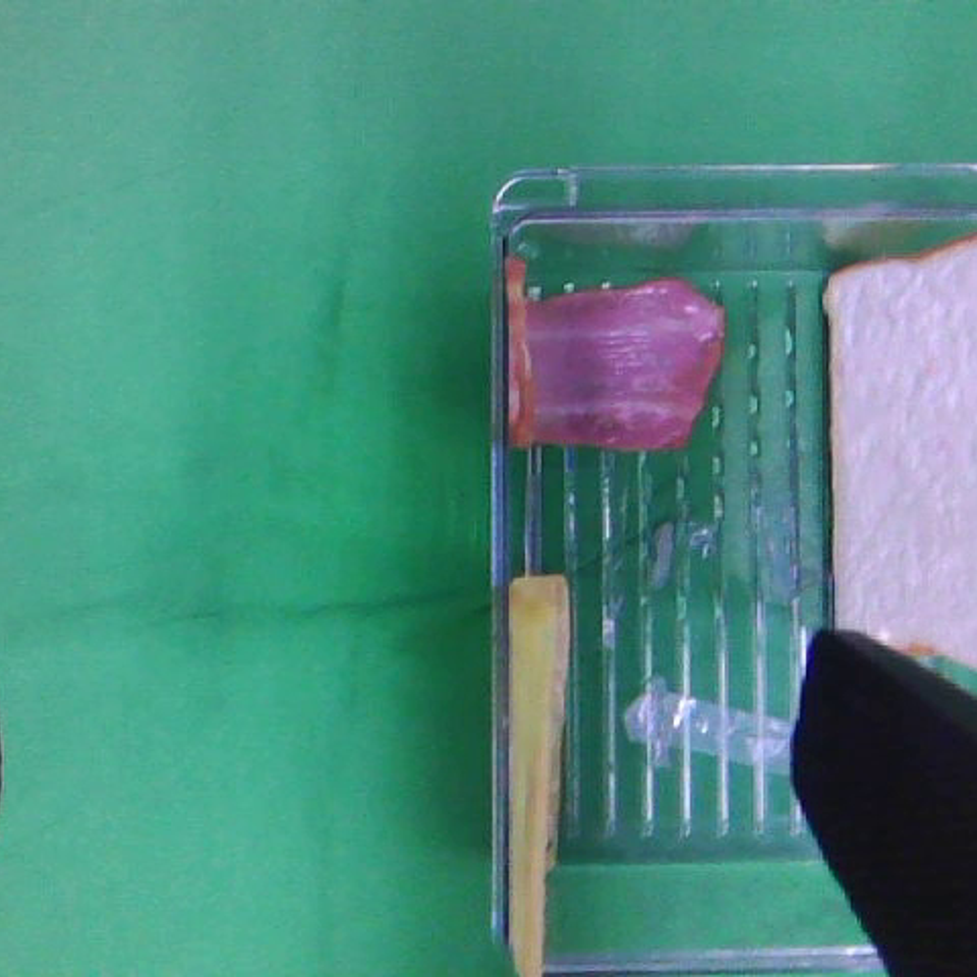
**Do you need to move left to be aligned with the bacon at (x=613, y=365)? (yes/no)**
no

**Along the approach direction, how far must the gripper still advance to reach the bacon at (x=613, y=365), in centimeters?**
18.3 cm

